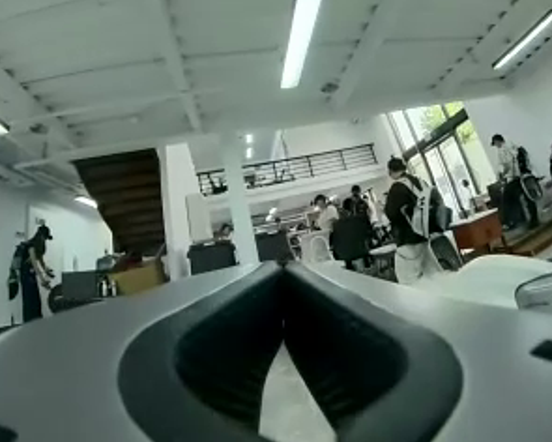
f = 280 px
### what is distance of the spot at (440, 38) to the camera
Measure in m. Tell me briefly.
Approximately 2.58 metres.

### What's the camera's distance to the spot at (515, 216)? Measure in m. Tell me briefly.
Depth: 3.98 metres.

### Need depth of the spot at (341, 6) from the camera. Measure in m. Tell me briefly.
1.88 metres.

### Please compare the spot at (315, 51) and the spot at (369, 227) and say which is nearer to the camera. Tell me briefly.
the spot at (315, 51)

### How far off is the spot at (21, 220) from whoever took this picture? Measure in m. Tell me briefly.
Roughly 3.79 metres from the viewpoint.

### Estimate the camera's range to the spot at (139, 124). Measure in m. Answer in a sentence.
I'd say 3.29 metres.

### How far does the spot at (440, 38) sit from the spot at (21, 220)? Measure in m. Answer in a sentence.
It comes to 6.62 metres.

